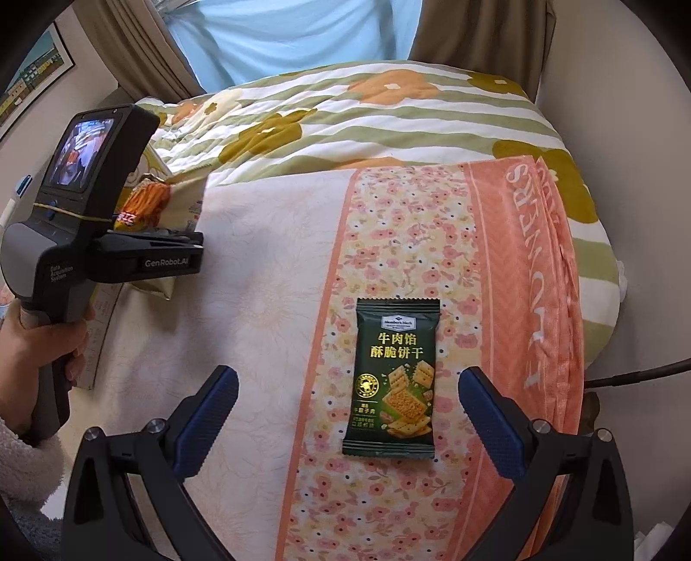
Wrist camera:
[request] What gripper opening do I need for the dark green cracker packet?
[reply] 4.3cm
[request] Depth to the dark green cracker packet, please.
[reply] 12.4cm
